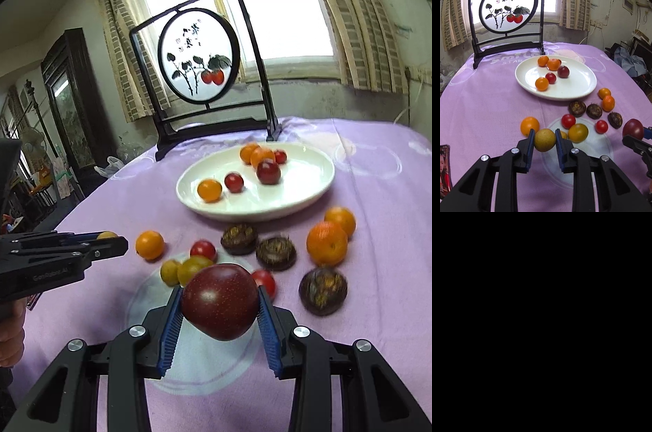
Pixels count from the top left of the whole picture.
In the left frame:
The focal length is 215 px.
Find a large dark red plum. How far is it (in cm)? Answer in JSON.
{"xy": [221, 301], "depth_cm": 9.6}
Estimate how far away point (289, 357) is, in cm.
6.4
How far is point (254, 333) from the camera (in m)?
0.170
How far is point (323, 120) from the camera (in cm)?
50.8
